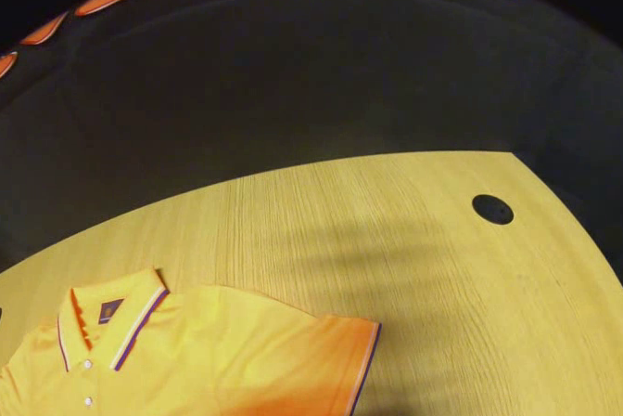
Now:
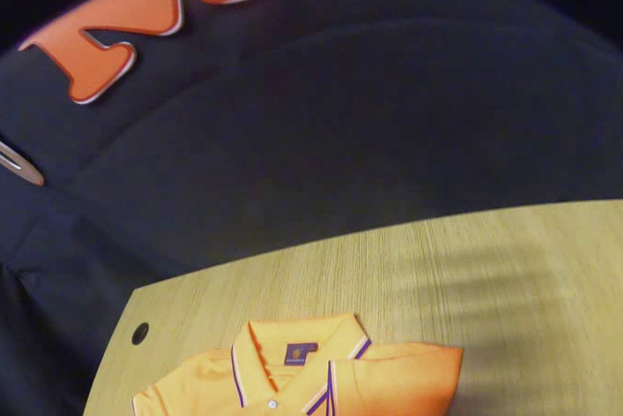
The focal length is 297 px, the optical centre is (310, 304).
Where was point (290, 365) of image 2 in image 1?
[102, 323]
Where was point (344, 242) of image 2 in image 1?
[162, 207]
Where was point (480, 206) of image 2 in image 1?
[294, 163]
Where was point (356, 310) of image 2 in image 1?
[160, 266]
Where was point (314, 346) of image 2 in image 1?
[121, 302]
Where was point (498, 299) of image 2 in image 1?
[297, 243]
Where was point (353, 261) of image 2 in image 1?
[166, 223]
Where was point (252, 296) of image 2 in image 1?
[79, 267]
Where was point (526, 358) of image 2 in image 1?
[326, 296]
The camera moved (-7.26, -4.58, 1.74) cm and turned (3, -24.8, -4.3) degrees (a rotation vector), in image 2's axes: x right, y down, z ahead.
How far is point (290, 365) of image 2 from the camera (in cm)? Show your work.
Match in image 1: (102, 323)
Lens distortion: too large to triangulate
Estimated depth: about 30.8 cm
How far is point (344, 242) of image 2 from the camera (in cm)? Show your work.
Match in image 1: (162, 207)
Lens distortion: too large to triangulate
Estimated depth: about 40.3 cm
